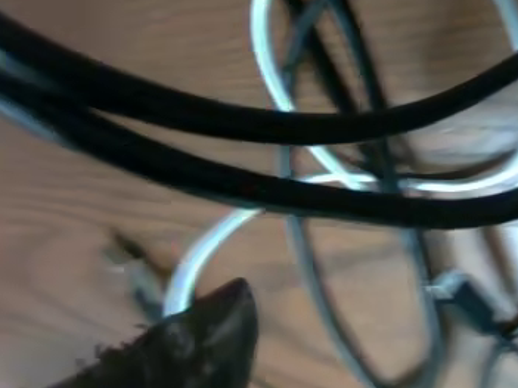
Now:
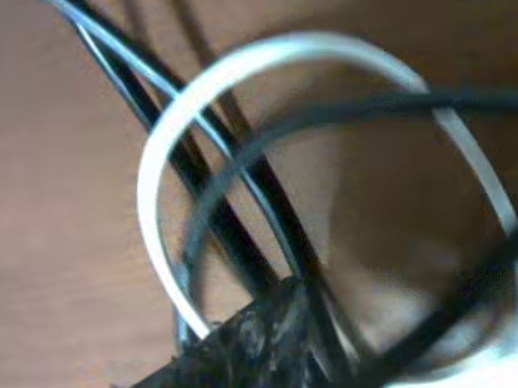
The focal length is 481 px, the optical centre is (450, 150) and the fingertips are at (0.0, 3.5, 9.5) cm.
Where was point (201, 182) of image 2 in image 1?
[298, 8]
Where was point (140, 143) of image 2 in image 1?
out of view
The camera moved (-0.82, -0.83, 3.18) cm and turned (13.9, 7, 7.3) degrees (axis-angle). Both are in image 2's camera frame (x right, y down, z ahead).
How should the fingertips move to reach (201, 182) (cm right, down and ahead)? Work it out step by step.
Same point in image 1: (298, 8)
Lens distortion: small
Without the rotation = (298, 8) rotated by (-13.9, -7, -7.3) degrees = (227, 149)
Shift in y = 149 - 182 = -33 px
Pixels from centre = 149 - 150 = -1 px
Depth = (focal length · move down - pixels from centre · move ahead) / shift = (481 · (-0.83) - (-1) · 3.18) / (-33) = (-399.23 - (-3.18)) / (-33) = -396.05 / (-33) = 12.0 cm
Right of the camera = (x - centre x) · depth / focal length = (201 - 450) · 12.0 / 481 = -6.2 cm
Down from the camera = (y - centre y) · depth / focal length = (182 - 150) · 12.0 / 481 = 0.8 cm
Offset = (right, down, depth) - fingertips = (-6.2, 0.8, 12.0) - (0.0, 3.5, 9.5) = (-6.2, -2.7, 2.5) cm
Between the fingers? no
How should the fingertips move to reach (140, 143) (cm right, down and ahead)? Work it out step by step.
Same point in image 1: out of view, so can't triangulate
Estimated depth ≈ 11.6 cm
Right of the camera = (x - centre x) · depth / focal length = (140 - 450) · 11.6 / 481 = -7.5 cm
Down from the camera = (y - centre y) · depth / focal length = (143 - 150) · 11.6 / 481 = -0.2 cm
Offset = (right, down, depth) - fingertips = (-7.5, -0.2, 11.6) - (0.0, 3.5, 9.5) = (-7.5, -3.7, 2.1) cm
Between the fingers? no
